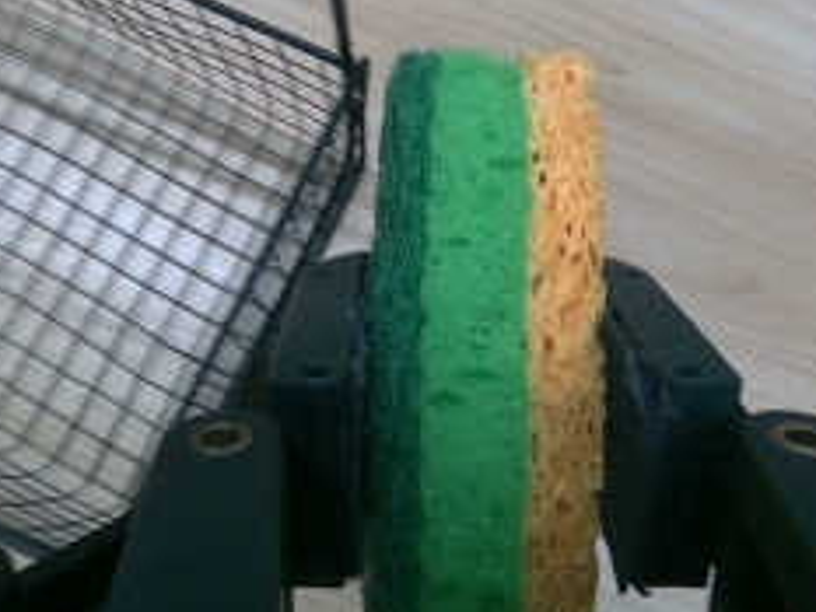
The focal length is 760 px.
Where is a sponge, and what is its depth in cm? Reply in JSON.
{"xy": [485, 260], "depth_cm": 8.4}
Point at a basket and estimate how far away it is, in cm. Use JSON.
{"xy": [5, 197], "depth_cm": 27.0}
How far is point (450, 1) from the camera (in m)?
0.30
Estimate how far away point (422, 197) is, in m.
0.09
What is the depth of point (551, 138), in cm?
9.0
